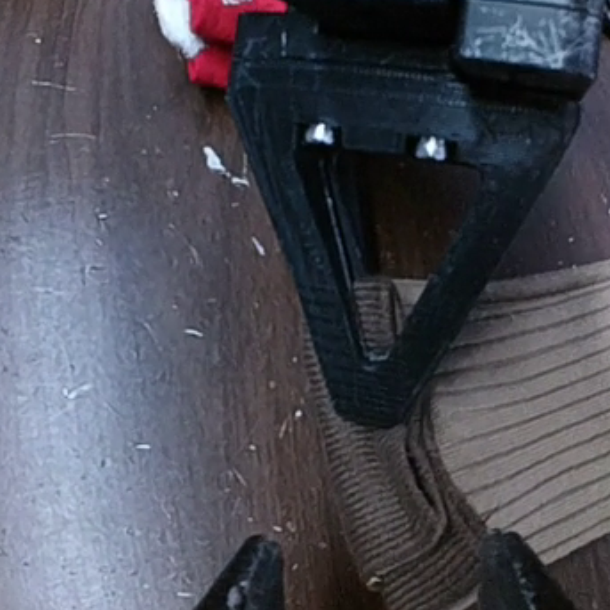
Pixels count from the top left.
How far must the arm move sideways so the gripper is aligned with the ribbed tan-brown sock near (593, 386)? A rough figure will do.

Right: 6 cm.

fingertips to the ribbed tan-brown sock near (593, 386), forward component along the approach axis only? A rough figure will do.

6 cm.

